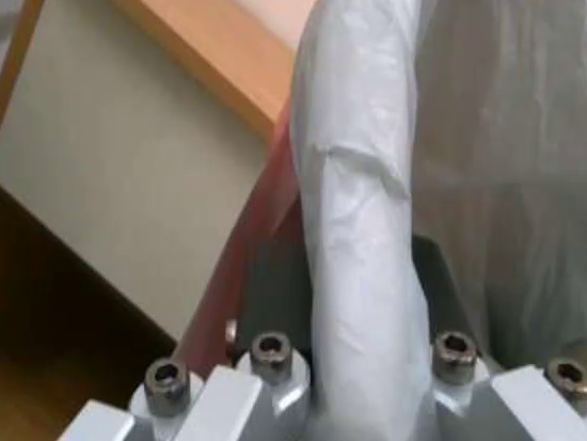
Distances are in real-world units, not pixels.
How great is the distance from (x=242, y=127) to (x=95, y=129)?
11.3 cm

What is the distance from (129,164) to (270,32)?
12.79 inches

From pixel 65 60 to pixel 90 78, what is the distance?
21 millimetres

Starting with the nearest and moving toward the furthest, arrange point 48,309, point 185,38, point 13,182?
point 185,38, point 13,182, point 48,309

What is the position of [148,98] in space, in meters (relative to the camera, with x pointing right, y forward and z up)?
(-0.104, 0.372, 0.066)

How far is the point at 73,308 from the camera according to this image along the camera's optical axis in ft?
2.291

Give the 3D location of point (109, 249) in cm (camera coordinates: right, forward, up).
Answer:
(-14.5, 40.7, -1.7)

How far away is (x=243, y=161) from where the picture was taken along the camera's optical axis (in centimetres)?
37.3

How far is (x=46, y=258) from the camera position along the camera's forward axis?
611 mm

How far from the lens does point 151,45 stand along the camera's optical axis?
1.186ft

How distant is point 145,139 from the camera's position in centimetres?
38.0

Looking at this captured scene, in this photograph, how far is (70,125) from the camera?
0.387m

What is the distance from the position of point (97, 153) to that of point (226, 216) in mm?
104

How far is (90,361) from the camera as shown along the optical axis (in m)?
0.656

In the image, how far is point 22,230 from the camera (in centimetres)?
51.8

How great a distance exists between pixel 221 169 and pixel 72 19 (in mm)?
133

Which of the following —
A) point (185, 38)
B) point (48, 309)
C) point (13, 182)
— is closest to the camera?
point (185, 38)

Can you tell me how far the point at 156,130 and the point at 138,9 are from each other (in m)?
0.065

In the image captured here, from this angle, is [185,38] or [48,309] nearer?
[185,38]

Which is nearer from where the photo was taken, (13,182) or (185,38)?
(185,38)

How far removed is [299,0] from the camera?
664mm

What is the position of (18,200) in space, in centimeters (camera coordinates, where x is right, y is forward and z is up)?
(-21.9, 41.0, 1.2)
